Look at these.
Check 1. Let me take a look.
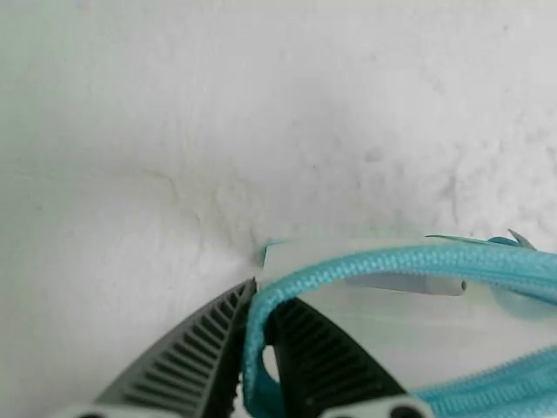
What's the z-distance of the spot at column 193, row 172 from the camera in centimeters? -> 29.7 cm
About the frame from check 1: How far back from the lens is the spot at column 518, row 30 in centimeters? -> 31.3 cm
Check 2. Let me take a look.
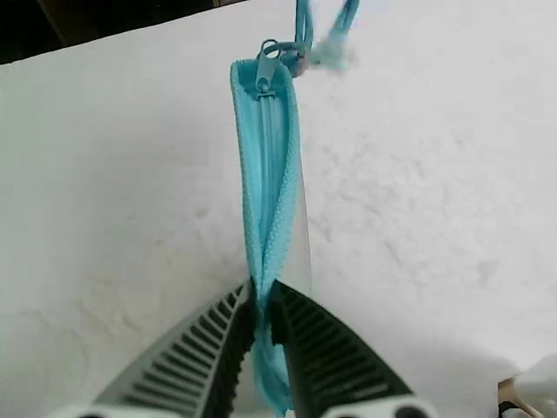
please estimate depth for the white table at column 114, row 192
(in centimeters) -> 38.0 cm
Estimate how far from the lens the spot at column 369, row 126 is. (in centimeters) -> 41.8 cm
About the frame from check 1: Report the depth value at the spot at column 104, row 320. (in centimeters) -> 28.5 cm
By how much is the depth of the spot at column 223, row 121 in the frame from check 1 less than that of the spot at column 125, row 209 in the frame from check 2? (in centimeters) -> 6.9 cm
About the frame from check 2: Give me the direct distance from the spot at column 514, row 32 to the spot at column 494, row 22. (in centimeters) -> 2.7 cm
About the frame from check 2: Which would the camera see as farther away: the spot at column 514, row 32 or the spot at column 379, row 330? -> the spot at column 514, row 32
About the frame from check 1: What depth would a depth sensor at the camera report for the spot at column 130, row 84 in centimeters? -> 30.6 cm
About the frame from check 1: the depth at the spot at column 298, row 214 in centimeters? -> 29.4 cm
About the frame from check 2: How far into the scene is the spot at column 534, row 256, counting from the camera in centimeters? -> 35.1 cm
